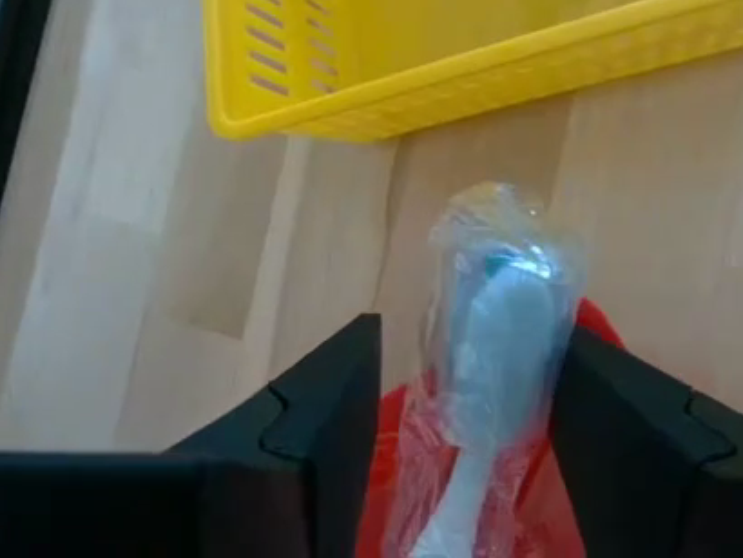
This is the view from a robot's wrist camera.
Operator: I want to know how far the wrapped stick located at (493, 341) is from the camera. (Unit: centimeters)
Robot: 9.7 centimetres
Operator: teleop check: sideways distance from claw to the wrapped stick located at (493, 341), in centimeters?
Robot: 0.5 centimetres to the right
